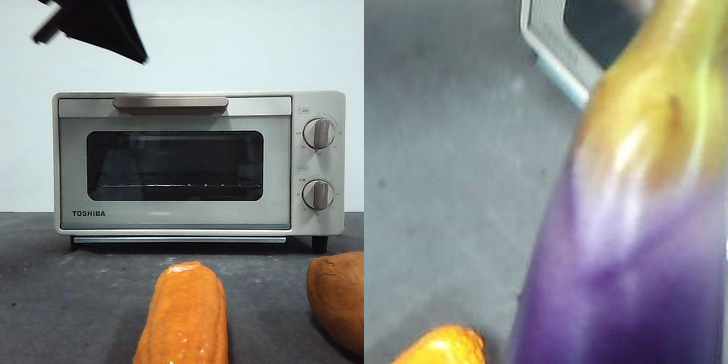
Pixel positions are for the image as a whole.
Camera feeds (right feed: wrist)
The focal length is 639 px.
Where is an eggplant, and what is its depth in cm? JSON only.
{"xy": [623, 324], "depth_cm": 8.9}
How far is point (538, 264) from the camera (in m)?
0.10
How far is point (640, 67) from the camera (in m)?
0.10
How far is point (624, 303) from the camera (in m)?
0.09
